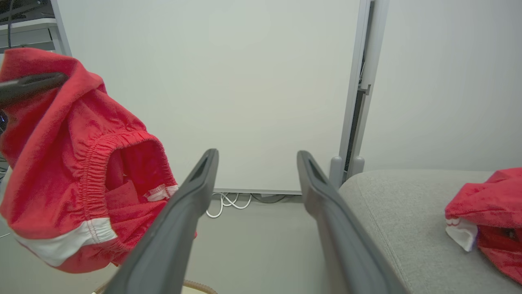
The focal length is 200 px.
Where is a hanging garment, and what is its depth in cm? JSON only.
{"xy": [61, 163], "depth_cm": 14.7}
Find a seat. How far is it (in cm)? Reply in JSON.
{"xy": [391, 212], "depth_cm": 32.9}
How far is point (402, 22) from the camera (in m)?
0.550
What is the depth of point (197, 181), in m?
0.084
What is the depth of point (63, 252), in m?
0.138
